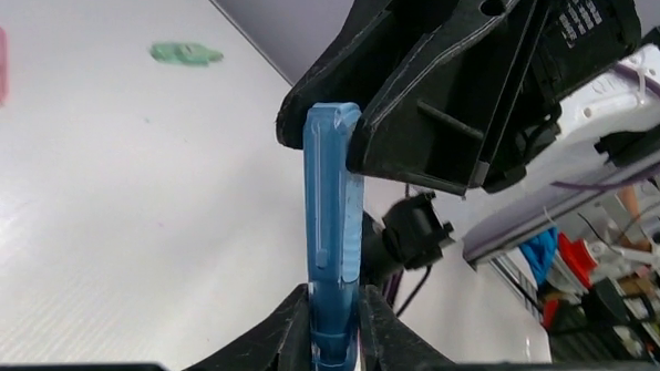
> To grab the pink-capped highlighter located at (0,99), do I steer left or right?
left
> Determine the axial distance between the fingertips and the pink-capped highlighter located at (0,99). (Unit: millimetres)
243 millimeters
